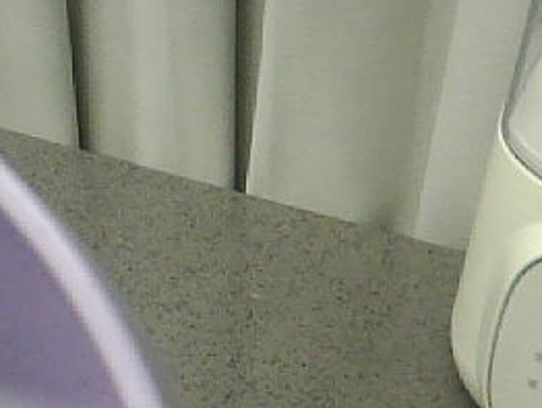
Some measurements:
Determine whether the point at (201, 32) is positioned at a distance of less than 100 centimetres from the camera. Yes.
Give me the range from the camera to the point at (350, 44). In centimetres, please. 64.6 centimetres.
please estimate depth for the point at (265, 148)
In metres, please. 0.704 metres.
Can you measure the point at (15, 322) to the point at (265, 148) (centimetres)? 58.0 centimetres.
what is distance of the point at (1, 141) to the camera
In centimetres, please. 78.6 centimetres.
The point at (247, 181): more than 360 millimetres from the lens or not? Yes.
